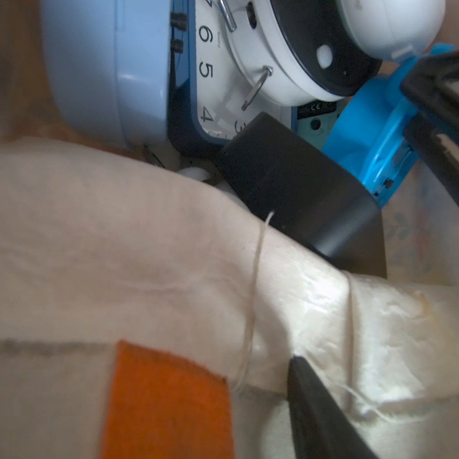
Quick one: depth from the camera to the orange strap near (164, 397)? 69 millimetres
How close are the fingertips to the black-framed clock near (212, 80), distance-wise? 171 millimetres
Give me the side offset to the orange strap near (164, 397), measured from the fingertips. 19 millimetres to the left
